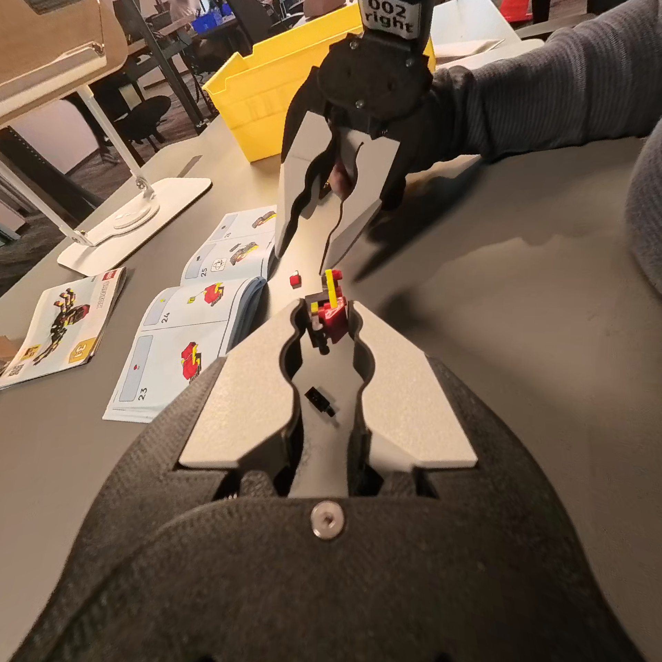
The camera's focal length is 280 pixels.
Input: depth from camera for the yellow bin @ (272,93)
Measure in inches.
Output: Around 14.4 in
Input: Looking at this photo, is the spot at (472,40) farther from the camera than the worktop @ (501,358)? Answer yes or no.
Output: Yes
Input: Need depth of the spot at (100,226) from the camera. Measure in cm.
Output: Around 44.9 cm
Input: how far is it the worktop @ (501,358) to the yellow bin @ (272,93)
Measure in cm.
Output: Around 42.5 cm
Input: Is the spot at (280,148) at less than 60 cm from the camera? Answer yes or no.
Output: Yes
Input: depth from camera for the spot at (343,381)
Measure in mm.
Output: Around 181 mm
